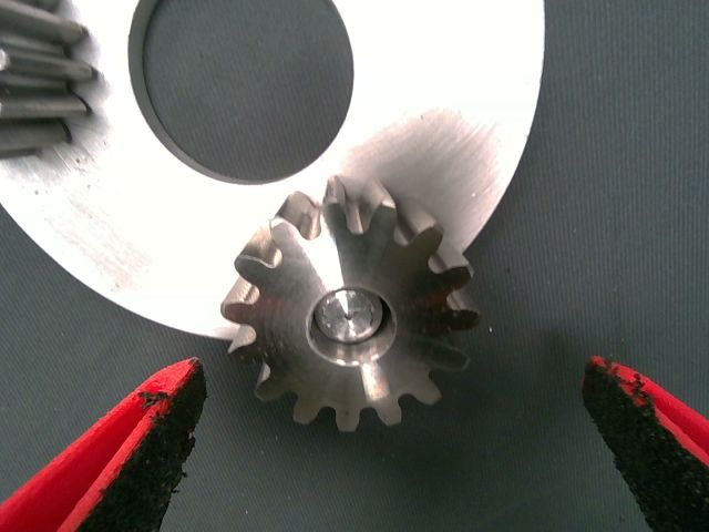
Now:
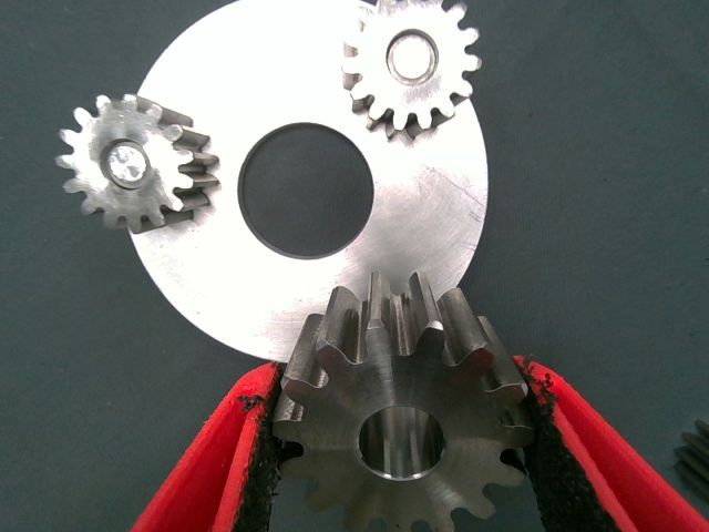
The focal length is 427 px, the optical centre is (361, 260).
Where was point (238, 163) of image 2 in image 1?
[123, 35]
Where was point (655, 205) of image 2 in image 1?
out of view
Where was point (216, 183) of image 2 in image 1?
[94, 75]
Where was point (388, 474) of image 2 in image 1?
moved
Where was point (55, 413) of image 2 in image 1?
out of view
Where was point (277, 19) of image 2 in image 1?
out of view
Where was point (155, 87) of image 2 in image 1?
out of view
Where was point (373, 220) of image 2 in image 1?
[356, 113]
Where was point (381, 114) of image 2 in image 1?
out of view
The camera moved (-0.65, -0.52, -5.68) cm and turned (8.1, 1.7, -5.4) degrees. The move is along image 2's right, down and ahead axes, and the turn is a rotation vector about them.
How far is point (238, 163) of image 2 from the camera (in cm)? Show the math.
Same point in image 1: (123, 35)
Lens distortion: small
With the camera's turn undone = (123, 35) rotated by (-8.1, -1.7, 5.4) degrees = (141, 84)
Disparity in x = 141 - 238 = -97 px
Pixels from centre = 141 - 361 = -220 px
Depth = (focal length * move right - pixels from centre * move ahead) / disparity = (427 * (-0.65) - (-220) * (-5.68)) / (-97) = (-277.55 - 1249.6) / (-97) = -1527.15 / (-97) = 15.7 cm
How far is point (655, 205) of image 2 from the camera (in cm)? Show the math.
Same point in image 1: out of view, so can't triangulate
Depth ~ 17.1 cm
